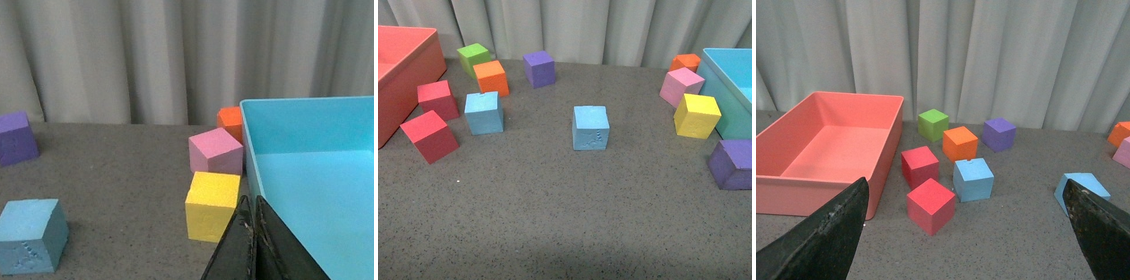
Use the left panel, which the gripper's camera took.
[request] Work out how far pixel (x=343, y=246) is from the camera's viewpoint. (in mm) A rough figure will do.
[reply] 428
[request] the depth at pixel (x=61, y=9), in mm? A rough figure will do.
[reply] 591
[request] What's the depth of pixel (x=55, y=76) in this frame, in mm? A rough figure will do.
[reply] 688
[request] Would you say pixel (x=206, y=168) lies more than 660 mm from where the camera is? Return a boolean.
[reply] False
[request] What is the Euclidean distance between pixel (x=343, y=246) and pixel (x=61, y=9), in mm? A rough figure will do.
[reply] 551
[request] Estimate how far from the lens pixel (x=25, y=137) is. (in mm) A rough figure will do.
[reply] 600
